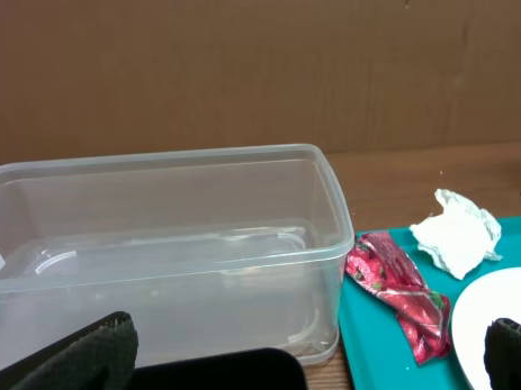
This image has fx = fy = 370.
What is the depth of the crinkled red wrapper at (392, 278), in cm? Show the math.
True size ≈ 12.6 cm
Edge pixels: (360, 236), (448, 351)
Size in pixels = sqrt((448 - 360)^2 + (351 - 236)^2) = 145 px
Depth = focal length * true size / size in pixels = 370 * 12.6 / 145 = 32.2 cm
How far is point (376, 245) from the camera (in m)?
0.346
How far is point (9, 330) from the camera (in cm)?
22.3
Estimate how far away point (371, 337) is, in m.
0.289
